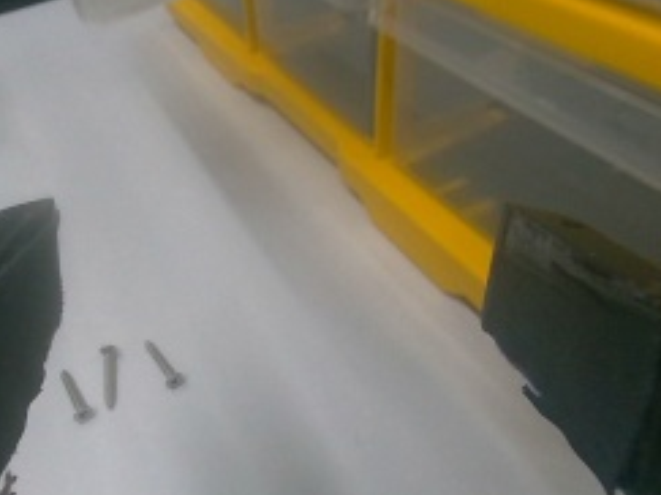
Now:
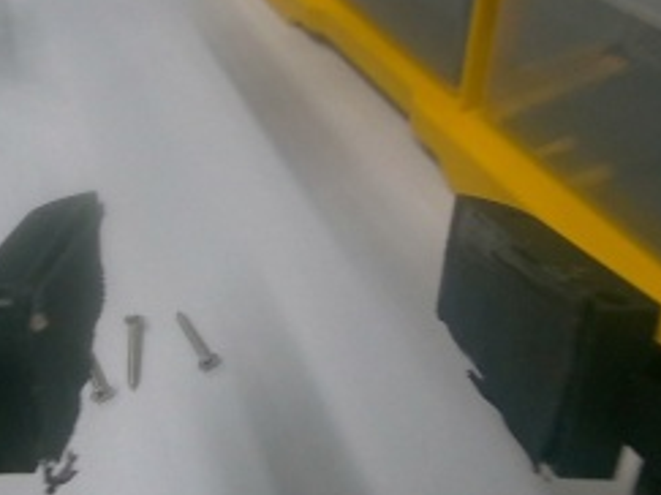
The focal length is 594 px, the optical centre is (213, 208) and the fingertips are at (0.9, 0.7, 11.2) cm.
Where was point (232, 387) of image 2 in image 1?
[197, 403]
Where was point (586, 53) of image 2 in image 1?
[473, 108]
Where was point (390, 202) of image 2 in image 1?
[324, 238]
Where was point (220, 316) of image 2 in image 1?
[182, 341]
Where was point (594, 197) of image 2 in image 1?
[482, 224]
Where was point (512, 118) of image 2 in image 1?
[417, 163]
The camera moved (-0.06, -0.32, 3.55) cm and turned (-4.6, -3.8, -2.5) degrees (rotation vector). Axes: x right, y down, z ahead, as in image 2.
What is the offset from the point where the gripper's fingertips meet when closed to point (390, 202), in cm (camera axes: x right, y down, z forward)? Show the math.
Match in image 1: (324, 238)
Lens distortion: small
Corrected for the turn = (324, 238) rotated by (4.6, 3.8, 2.5) degrees = (365, 196)
Disparity in x = 365 − 390 = -25 px
Pixels from centre = 365 − 213 = 152 px
Depth = (focal length × move right − pixels from centre × move ahead) / disparity = (594 × (-0.06) − 152 × 3.55) / (-25) = (-35.64 − 539.6) / (-25) = -575.24 / (-25) = 23.0 cm
Right of the camera = (x − centre x) × depth / focal length = (390 − 213) × 23.0 / 594 = 6.9 cm
Down from the camera = (y − centre y) × depth / focal length = (202 − 208) × 23.0 / 594 = -0.2 cm
From the fingertips = (right, down, depth) − fingertips = (6.9, -0.2, 23.0) − (0.9, 0.7, 11.2) = (6.0, -0.9, 11.8) cm
Would closing now pinch that exact spot? no
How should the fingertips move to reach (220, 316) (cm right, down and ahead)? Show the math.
Match in image 1: (182, 341)
Lens distortion: small
Corrected for the turn = (182, 341) rotated by (4.6, 3.8, 2.5) degrees = (217, 291)
Disparity in y = 291 − 316 = -25 px
Pixels from centre = 291 − 208 = 83 px
Depth = (focal length × move down − pixels from centre × move ahead) / disparity = (594 × (-0.32) − 83 × 3.55) / (-25) = (-190.08 − 294.65) / (-25) = -484.73 / (-25) = 19.4 cm
Right of the camera = (x − centre x) × depth / focal length = (220 − 213) × 19.4 / 594 = 0.2 cm
Down from the camera = (y − centre y) × depth / focal length = (316 − 208) × 19.4 / 594 = 3.5 cm
From the fingertips = (right, down, depth) − fingertips = (0.2, 3.5, 19.4) − (0.9, 0.7, 11.2) = (-0.7, 2.8, 8.2) cm
Would closing now pinch that exact spot? no
